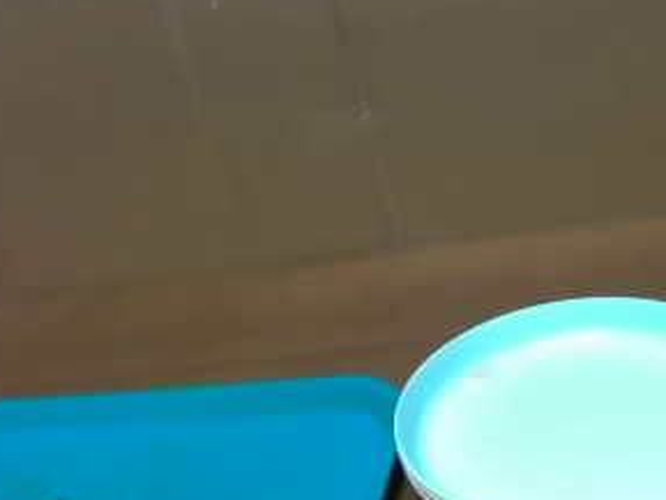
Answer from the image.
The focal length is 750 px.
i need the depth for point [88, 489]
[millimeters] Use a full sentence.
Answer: Relative to the camera, point [88, 489] sits at a depth of 445 mm.
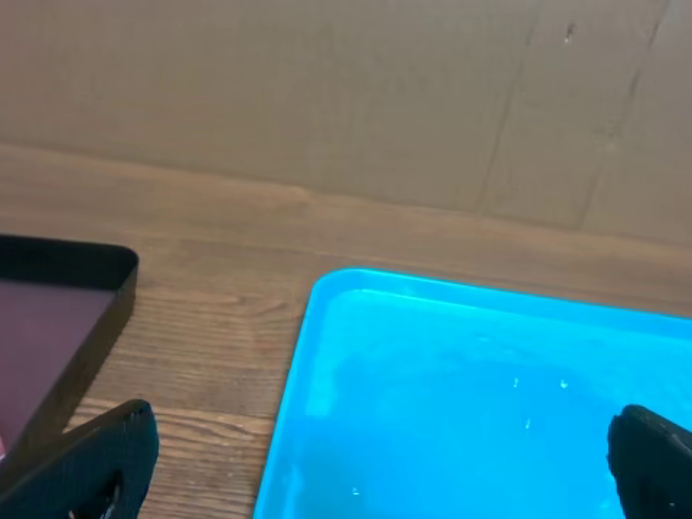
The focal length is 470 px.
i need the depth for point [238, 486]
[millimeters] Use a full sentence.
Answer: Relative to the camera, point [238, 486] sits at a depth of 256 mm.
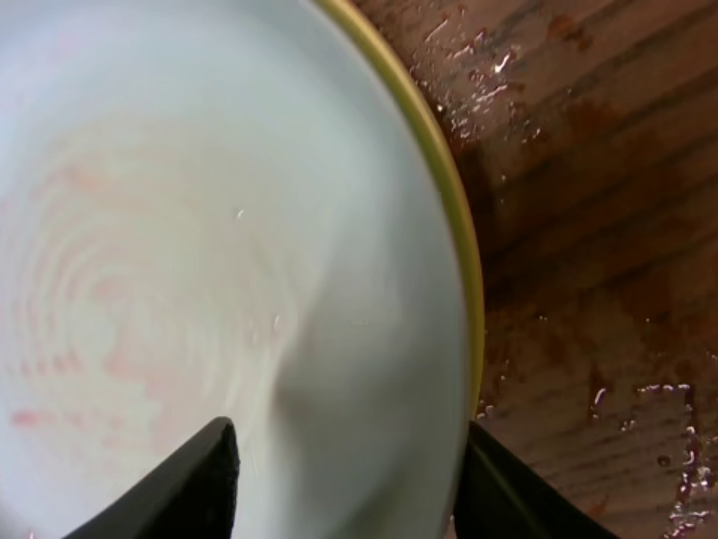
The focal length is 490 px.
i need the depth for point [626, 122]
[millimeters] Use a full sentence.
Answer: Relative to the camera, point [626, 122] sits at a depth of 103 mm.
